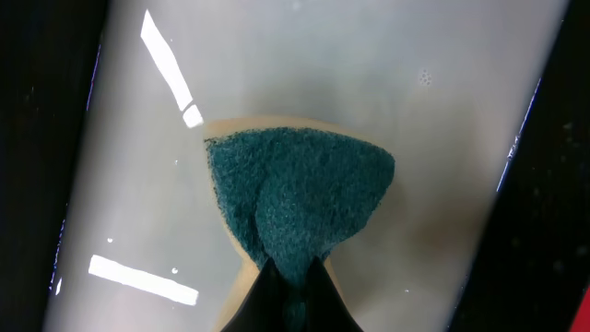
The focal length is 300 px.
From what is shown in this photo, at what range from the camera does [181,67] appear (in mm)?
118

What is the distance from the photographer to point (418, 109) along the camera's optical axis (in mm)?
122

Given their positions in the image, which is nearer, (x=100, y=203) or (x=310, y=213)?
(x=310, y=213)

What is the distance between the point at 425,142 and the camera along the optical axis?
123 mm

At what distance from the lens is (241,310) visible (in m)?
0.063

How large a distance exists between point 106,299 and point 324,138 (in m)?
0.116

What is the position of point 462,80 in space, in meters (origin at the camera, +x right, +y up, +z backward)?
(0.068, 0.035, -0.120)

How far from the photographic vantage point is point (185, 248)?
4.98 inches

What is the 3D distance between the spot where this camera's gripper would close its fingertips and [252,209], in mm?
24

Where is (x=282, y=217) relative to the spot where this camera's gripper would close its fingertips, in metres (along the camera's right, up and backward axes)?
(-0.003, 0.017, -0.003)

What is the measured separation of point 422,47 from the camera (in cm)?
11.9

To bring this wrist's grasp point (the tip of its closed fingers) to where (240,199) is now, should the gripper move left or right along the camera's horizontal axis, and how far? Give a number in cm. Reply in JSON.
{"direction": "left", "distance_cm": 1.7}

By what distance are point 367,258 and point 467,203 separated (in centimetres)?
4.9

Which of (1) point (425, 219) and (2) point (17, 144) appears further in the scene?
(1) point (425, 219)

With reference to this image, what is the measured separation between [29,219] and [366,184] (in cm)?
12.0

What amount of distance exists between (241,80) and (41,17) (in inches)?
2.52

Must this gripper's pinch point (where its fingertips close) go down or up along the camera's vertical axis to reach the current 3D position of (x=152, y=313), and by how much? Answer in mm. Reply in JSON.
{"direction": "down", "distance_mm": 30}

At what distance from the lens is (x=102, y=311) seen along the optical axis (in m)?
0.128

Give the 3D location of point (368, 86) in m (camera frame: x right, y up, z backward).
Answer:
(0.029, 0.032, -0.120)

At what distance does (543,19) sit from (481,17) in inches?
0.98

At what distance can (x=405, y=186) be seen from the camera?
4.93 inches

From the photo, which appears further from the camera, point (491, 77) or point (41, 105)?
point (491, 77)

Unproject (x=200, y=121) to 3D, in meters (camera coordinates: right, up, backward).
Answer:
(-0.038, 0.018, -0.120)

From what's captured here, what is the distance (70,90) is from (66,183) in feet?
0.119

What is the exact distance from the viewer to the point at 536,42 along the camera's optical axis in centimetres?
11.9
